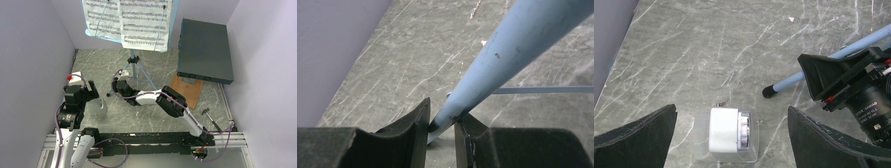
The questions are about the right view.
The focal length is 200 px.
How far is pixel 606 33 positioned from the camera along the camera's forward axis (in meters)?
0.37

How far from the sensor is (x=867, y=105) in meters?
0.23

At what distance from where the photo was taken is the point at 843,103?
0.820 ft

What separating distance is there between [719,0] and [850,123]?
36.8cm

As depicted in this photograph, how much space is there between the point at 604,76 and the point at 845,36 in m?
0.50

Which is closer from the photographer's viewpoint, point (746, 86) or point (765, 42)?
point (746, 86)

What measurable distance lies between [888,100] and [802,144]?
0.542 ft

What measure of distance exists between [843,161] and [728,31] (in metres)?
0.38

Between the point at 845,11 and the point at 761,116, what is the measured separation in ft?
1.01

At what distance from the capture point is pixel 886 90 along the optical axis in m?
0.22

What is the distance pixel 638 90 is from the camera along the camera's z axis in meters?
0.37

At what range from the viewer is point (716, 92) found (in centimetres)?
37.9

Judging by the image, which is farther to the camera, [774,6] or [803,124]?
[774,6]

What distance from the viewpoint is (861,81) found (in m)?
0.23

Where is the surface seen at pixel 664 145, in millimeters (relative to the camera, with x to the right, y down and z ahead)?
(-49, 39, 124)

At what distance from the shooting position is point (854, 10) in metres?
0.46

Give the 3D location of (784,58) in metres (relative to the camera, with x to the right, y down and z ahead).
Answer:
(0.085, -0.052, 0.409)

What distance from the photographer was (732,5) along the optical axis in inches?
17.10

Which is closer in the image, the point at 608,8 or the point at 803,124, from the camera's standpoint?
the point at 803,124

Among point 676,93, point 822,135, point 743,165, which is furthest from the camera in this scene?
point 676,93

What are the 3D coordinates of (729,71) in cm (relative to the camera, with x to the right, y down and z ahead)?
(-2.6, -2.4, 39.2)

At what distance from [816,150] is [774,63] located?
321mm

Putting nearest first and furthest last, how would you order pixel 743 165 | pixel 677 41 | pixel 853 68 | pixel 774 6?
1. pixel 853 68
2. pixel 743 165
3. pixel 677 41
4. pixel 774 6
